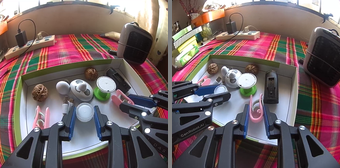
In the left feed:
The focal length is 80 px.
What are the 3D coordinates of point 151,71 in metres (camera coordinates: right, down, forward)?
(0.281, -0.057, 0.239)

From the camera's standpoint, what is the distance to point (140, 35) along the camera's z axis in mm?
154

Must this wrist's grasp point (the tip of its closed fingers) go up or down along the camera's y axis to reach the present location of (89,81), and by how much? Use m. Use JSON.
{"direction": "up", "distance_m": 0.046}

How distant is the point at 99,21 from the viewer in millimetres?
391

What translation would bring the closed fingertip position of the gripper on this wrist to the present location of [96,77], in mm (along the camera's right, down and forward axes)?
(25, -54, 30)

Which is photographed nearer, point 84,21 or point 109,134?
point 109,134

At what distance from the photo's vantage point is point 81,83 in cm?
12.8

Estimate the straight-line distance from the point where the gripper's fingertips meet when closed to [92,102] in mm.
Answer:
19

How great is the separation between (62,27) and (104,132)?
1.711 ft

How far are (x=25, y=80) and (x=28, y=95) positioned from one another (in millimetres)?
32

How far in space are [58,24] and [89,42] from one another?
251 mm

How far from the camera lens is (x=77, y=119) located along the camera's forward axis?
0.385ft

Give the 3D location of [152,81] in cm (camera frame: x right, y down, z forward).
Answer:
(24.0, -1.4, 20.1)

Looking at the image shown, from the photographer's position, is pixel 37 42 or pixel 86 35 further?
pixel 86 35

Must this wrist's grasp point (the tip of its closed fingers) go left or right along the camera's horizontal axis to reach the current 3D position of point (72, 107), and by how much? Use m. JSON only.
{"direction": "left", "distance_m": 0.018}

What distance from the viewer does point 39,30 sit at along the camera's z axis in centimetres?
34.3

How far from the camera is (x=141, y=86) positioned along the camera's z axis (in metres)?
0.142

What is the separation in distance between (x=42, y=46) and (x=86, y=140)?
333 mm

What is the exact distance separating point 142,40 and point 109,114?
8.98 inches

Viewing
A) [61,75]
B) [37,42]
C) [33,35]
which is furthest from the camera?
[33,35]

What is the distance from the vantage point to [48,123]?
0.100m

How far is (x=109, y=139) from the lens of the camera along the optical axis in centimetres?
5.9

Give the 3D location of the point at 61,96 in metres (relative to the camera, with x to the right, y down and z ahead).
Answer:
(-0.041, 0.022, 0.140)

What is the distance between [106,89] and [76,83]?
0.050 metres

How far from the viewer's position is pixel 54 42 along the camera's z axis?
27.3cm

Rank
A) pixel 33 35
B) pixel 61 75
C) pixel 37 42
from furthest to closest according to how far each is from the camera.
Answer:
1. pixel 33 35
2. pixel 37 42
3. pixel 61 75

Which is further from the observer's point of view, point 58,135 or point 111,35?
point 111,35
